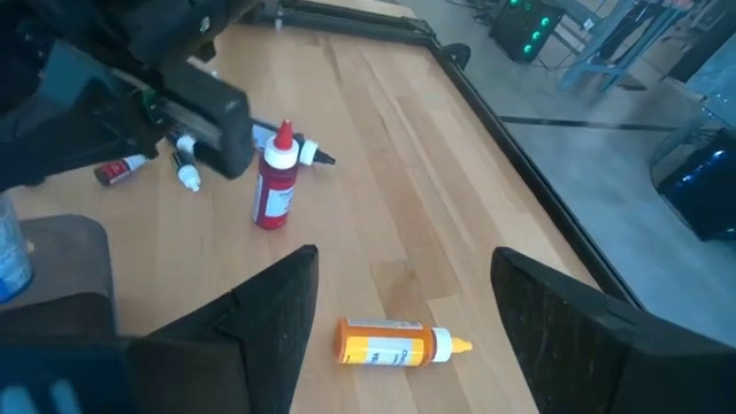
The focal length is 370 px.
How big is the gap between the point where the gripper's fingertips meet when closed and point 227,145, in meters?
0.113

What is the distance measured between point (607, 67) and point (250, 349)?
4.037m

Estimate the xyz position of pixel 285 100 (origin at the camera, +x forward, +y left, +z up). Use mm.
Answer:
(504, 109, 144)

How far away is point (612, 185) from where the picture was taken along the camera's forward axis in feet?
8.016

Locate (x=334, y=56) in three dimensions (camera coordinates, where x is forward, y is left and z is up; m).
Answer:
(0.621, 0.054, 0.251)

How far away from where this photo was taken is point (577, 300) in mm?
72

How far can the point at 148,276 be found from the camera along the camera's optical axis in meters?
0.298

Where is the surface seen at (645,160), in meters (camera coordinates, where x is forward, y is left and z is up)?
(2.850, -2.163, 0.361)

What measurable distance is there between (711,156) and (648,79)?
7.212 ft

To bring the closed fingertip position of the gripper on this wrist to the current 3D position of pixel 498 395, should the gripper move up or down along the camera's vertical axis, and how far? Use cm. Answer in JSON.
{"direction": "down", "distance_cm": 14.6}

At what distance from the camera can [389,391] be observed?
297 mm

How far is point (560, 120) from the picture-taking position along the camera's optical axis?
2825 mm

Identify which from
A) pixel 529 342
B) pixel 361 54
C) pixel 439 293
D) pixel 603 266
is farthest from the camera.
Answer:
pixel 361 54

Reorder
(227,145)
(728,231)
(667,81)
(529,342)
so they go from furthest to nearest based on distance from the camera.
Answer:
(667,81), (728,231), (227,145), (529,342)

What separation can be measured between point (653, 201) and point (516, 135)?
1.027 metres

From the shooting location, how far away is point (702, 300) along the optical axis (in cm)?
195.4

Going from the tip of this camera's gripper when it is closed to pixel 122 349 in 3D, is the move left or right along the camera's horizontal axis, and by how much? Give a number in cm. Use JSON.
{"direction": "left", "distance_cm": 3.4}

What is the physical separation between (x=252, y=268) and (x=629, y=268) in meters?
2.206

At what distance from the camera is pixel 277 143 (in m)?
0.300

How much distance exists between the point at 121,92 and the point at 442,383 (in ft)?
1.004

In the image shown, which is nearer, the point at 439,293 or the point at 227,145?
the point at 227,145

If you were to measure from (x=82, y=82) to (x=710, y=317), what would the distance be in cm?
262.5

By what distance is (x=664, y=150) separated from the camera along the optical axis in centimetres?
299.3

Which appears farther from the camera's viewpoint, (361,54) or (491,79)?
(491,79)

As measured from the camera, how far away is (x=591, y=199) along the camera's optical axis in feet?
7.381

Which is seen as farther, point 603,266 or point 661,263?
point 661,263

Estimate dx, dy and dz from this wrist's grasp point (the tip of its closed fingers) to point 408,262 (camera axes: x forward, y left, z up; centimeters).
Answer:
(28.0, -3.4, -4.0)
